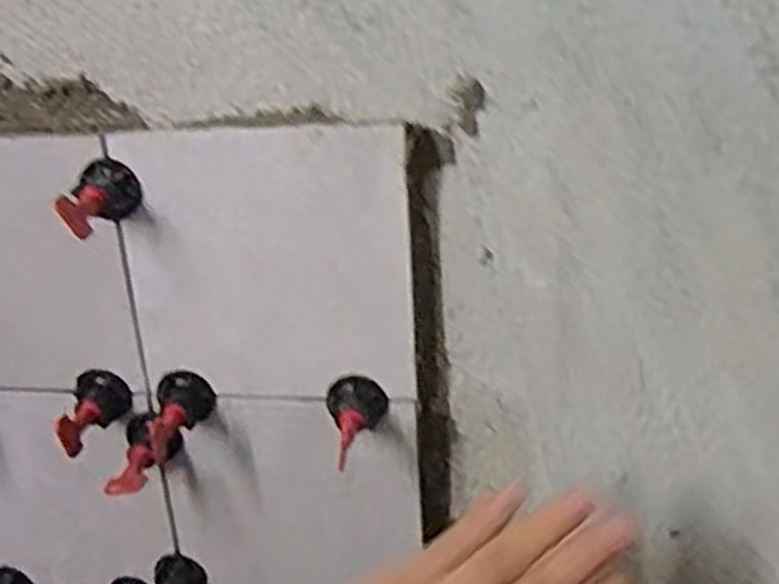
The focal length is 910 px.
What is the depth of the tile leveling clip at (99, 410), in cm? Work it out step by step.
Edge pixels: (57, 438), (125, 381)
Actual span ≈ 4.8 cm
Span in pixels = √((125 - 57)² + (438 - 381)²) = 89 px
Distance = focal length × actual span / span in pixels = 910 × 4.8 / 89 = 49.1 cm
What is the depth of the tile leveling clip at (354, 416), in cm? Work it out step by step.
Edge pixels: (342, 376), (342, 471)
Actual span ≈ 4.9 cm
Span in pixels = 471 - 376 = 95 px
Distance = focal length × actual span / span in pixels = 910 × 4.9 / 95 = 46.9 cm
